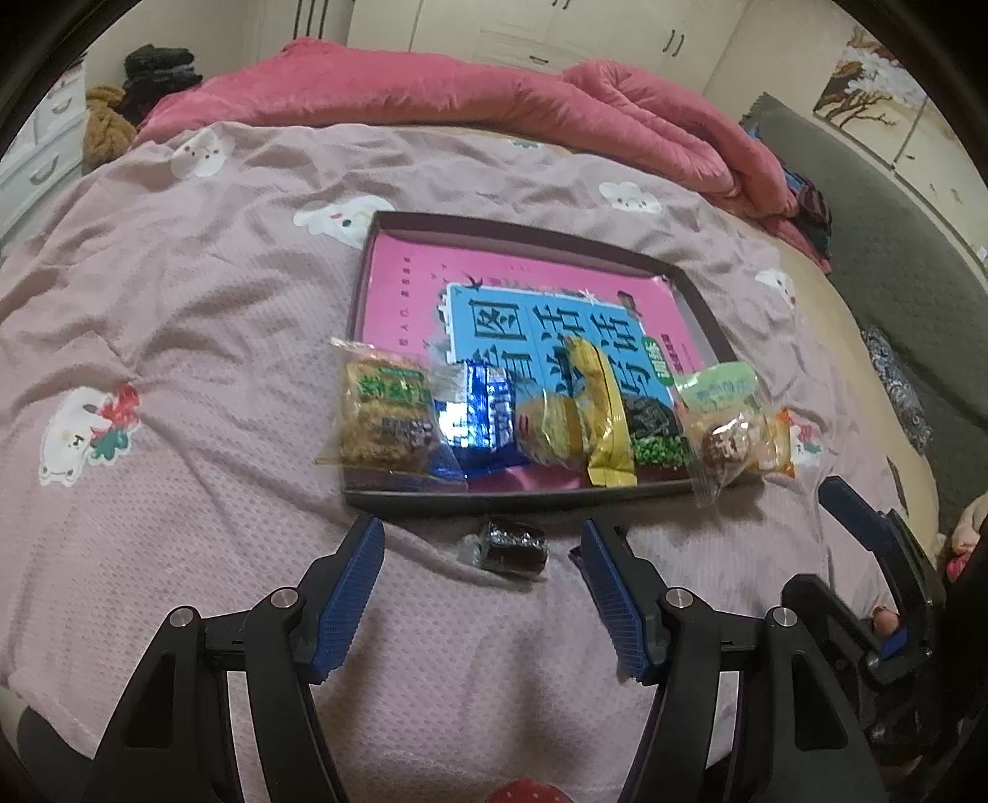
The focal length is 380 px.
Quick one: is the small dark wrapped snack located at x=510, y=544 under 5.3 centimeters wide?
yes
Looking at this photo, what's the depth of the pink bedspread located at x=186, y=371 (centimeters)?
Maybe 18 centimeters.
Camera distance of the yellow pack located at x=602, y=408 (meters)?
0.21 meters or so.
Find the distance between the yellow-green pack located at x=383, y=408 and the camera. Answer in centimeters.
15 centimeters.
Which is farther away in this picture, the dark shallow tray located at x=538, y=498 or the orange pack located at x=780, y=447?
The orange pack is farther.
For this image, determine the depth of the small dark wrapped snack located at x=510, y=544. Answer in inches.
I'd say 7 inches.
